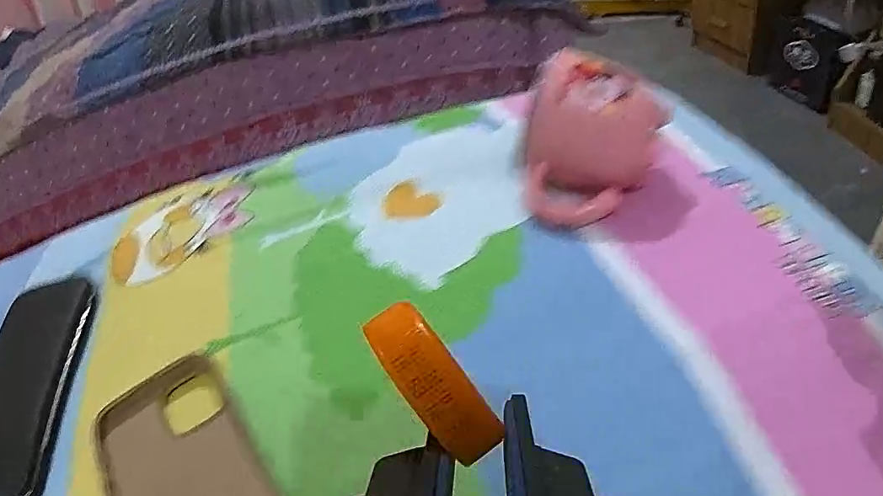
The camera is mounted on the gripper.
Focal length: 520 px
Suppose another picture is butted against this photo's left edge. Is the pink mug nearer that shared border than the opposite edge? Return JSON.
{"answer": "no"}

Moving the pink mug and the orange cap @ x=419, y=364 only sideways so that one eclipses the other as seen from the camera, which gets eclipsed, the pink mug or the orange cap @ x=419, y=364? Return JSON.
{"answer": "the pink mug"}

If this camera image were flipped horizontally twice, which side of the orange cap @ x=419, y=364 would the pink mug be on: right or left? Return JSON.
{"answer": "right"}

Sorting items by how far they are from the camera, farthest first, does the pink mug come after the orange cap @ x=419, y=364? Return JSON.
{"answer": "no"}

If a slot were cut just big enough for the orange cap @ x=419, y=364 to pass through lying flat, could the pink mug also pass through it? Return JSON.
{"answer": "no"}

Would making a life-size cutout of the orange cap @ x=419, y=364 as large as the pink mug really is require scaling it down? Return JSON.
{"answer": "no"}

